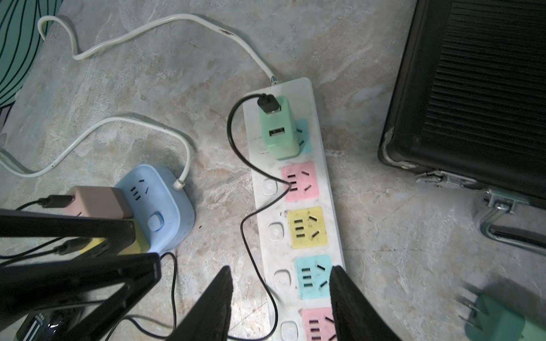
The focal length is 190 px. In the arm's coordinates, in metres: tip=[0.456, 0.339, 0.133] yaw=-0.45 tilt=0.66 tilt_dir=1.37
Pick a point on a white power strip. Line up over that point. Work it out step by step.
White power strip: at (300, 253)
Where the gripper would land: (296, 242)
Error right in the image: about 0.003 m
Error up in the image: about -0.009 m
Image right, in the arm's axes = (cos(yaw), sin(yaw)) = (cos(-0.45), sin(-0.45)) = (0.900, -0.435)
Image up, in the arm's axes = (-sin(yaw), cos(yaw)) = (0.435, 0.900)
Move = error right * image right + error up * image up = 0.003 * (0.900, -0.435) + (-0.009) * (0.435, 0.900) = (-0.001, -0.009) m
Goal = tip + move = (0.456, 0.339) + (-0.001, -0.009) = (0.455, 0.330) m
Distance to move = sqrt((-0.001)^2 + (-0.009)^2) = 0.009 m
Already lined up (within 0.02 m)? 0.009 < 0.02, so yes
